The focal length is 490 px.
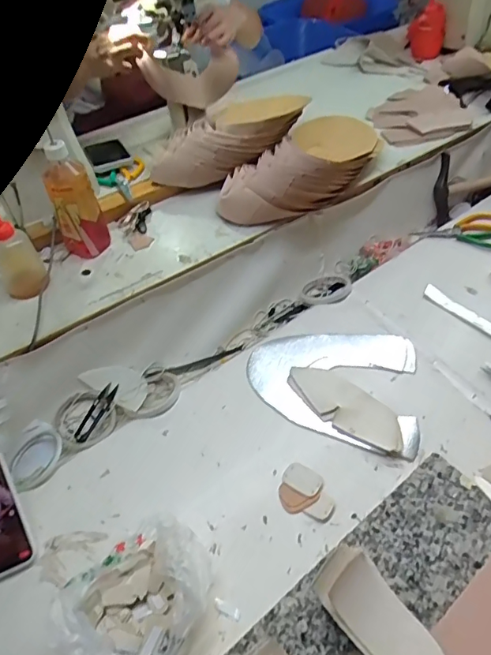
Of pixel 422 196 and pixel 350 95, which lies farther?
pixel 350 95

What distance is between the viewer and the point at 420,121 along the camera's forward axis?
3.357ft

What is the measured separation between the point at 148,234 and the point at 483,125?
0.76 meters

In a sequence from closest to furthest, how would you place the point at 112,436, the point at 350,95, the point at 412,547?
the point at 412,547 < the point at 112,436 < the point at 350,95

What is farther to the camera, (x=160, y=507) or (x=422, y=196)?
(x=422, y=196)

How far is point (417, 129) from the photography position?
101.3 centimetres

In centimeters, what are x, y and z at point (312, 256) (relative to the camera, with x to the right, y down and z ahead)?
(12.6, -13.3, 91.1)

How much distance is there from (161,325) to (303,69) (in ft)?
3.05

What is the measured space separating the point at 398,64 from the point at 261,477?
3.641ft

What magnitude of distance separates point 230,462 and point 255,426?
63mm

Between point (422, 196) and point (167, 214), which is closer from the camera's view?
point (167, 214)

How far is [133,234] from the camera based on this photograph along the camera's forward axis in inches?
33.32

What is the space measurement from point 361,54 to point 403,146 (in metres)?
0.44

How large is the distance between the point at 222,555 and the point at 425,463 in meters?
0.28

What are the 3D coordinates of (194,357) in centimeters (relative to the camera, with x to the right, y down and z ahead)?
(-8.5, 5.1, 81.3)

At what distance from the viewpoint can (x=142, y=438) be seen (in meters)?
0.69

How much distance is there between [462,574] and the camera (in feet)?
1.77

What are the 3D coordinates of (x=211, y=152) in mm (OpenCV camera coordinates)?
(-60, -314, 878)

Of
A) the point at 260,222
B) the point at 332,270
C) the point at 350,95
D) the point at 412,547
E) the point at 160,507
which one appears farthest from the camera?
the point at 350,95

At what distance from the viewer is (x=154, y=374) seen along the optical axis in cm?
78.6

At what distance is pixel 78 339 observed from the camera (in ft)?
2.42

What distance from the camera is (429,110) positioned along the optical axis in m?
1.04

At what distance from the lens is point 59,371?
735 millimetres
